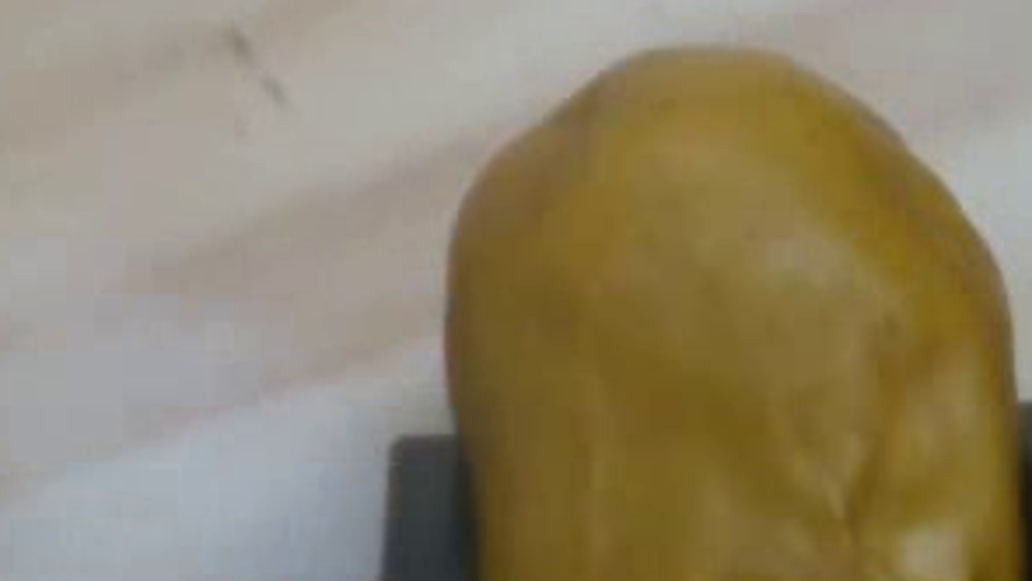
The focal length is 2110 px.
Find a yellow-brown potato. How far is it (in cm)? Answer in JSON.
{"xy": [732, 365], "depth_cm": 16.5}
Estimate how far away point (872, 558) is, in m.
0.159
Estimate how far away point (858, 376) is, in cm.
16.4
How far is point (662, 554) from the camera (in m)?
0.161
